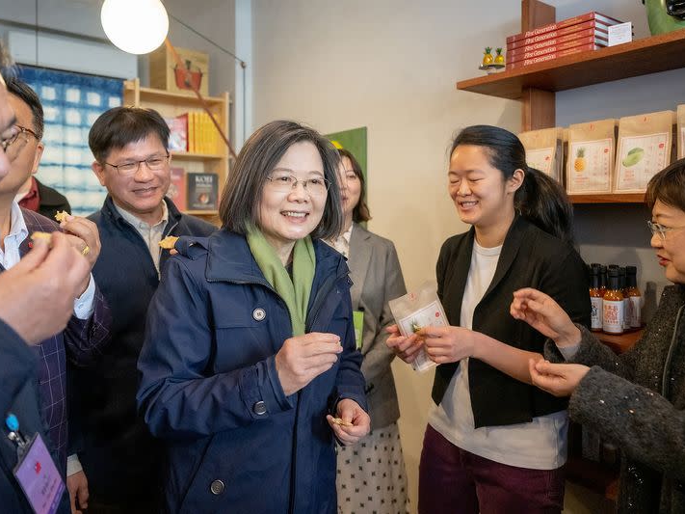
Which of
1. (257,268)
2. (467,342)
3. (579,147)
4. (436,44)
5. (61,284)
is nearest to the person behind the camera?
(61,284)

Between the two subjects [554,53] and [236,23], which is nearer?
[554,53]

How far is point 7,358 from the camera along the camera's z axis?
0.69 meters

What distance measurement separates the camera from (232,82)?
4.72 metres

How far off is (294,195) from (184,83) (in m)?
3.75

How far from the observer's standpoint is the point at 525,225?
1913 millimetres

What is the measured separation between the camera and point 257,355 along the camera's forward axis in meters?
1.37

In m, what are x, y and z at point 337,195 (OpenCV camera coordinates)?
(-0.01, -0.18, 1.62)

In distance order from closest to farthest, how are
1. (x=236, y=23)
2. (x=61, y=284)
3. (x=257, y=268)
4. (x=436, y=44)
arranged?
(x=61, y=284) < (x=257, y=268) < (x=436, y=44) < (x=236, y=23)

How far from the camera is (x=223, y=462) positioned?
130cm

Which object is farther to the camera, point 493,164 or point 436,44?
point 436,44

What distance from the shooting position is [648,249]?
7.25 feet

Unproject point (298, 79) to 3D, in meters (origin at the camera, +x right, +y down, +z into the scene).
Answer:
(-0.33, -1.33, 4.20)

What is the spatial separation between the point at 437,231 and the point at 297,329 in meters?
1.85

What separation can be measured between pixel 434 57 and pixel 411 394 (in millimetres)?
1916

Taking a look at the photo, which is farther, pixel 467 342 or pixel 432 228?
pixel 432 228

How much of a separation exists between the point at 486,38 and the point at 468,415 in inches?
74.2

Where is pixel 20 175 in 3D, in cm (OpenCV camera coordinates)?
(-84, -21, 145)

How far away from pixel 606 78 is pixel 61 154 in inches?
167

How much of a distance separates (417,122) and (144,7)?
1.67 m

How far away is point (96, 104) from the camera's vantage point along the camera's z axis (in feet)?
16.0

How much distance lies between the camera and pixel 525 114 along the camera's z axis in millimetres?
2407

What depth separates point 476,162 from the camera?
1.93 metres
